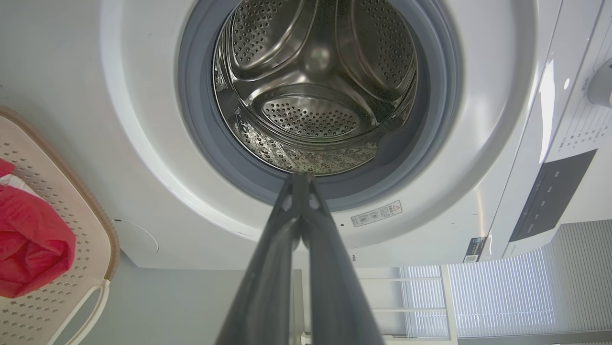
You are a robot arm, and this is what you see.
(1) Please compute the straight-line distance between the basket at <91, 225> and pixel <89, 64>.
Solution: approximately 240 millimetres
(2) So how far away from us is pixel <557, 179> in this picture?
Solution: approximately 311 millimetres
(3) Distance, pixel <212, 144> to pixel <435, 37>?
Solution: approximately 311 millimetres
(4) how far between pixel <557, 179> and pixel <211, 120>
Solution: approximately 504 millimetres
(5) Estimate the distance from the camera to the basket at <91, 225>.
Solution: approximately 354 millimetres
(6) Tell me the distance from the camera to pixel <435, 37>.
Solution: approximately 243 millimetres
(7) how far away is pixel <567, 164> from the camera in this shot
Solution: approximately 298 millimetres
(8) What is the depth value of pixel <211, 120>?
Solution: approximately 357 millimetres
